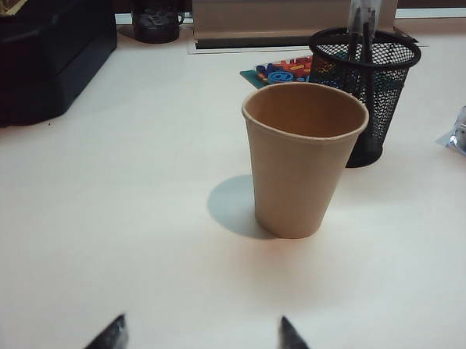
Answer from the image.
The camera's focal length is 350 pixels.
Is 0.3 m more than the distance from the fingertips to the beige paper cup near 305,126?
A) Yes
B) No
A
